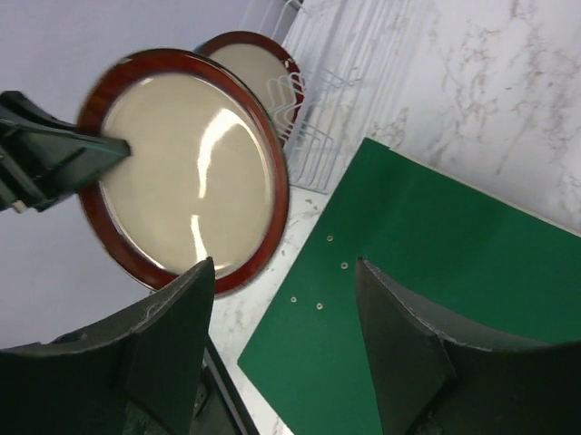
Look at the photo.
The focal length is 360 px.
Guess how far the point at (402, 367) is from the lens. Roughly is fine. -> 9 cm, roughly.
I'd like the distance from the camera to the point at (182, 256). Roughly is fine. -> That's 32 cm.
From where this photo was taken, how far away is the point at (441, 89)? Roughly is fine. -> Approximately 43 cm.
Is the camera more than 40 cm away from the point at (517, 214)? -> no
Is the distance from the camera to the point at (247, 263) smaller than the distance from the camera to the point at (107, 262)? -> yes
